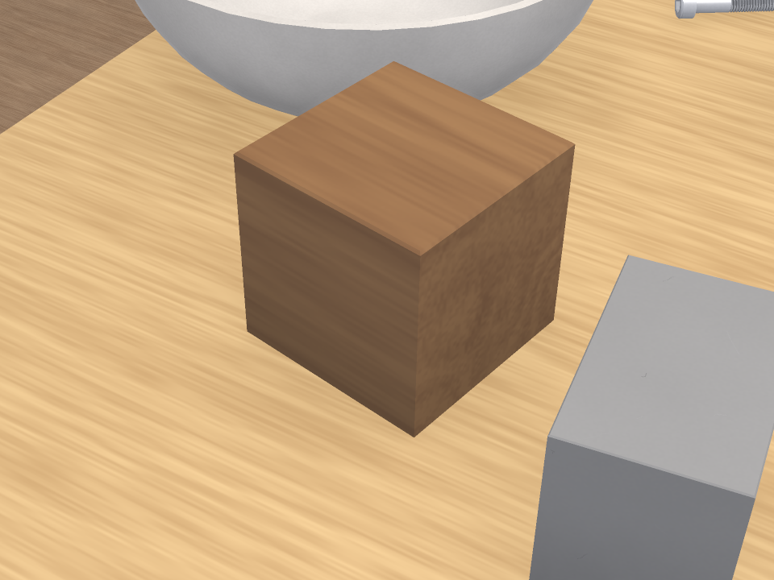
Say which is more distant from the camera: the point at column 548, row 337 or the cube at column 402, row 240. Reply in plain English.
I think the point at column 548, row 337.
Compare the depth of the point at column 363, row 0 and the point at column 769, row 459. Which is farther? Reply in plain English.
The point at column 363, row 0 is further.
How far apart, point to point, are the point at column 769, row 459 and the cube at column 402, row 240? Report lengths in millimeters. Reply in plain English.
Straight line: 101 millimetres.
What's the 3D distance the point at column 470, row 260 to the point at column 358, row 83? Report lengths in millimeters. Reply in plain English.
That's roughly 59 millimetres.
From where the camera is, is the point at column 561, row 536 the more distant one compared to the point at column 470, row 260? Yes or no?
no
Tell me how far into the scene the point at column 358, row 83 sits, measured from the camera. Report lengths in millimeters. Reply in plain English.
Roughly 318 millimetres from the viewpoint.
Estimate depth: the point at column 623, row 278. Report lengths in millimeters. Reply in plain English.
Around 267 millimetres.
